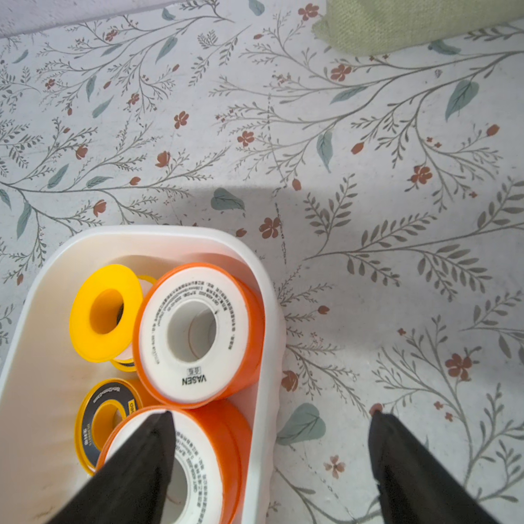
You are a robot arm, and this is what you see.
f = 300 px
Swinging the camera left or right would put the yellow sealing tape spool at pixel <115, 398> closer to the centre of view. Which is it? left
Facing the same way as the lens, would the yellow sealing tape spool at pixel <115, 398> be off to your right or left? left
